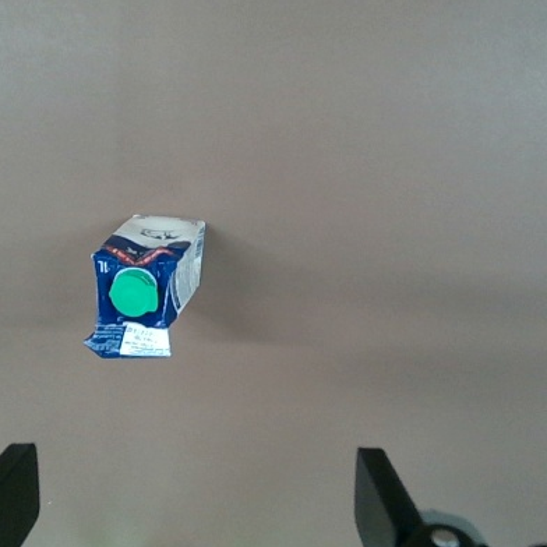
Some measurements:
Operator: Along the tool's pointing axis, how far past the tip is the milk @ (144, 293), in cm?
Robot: 21.0 cm.
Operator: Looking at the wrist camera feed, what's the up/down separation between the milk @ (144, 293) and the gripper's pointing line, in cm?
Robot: Up 1.6 cm.
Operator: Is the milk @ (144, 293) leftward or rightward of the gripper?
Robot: Left.
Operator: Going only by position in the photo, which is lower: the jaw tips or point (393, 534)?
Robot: Point (393, 534).
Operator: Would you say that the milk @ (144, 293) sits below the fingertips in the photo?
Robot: No.
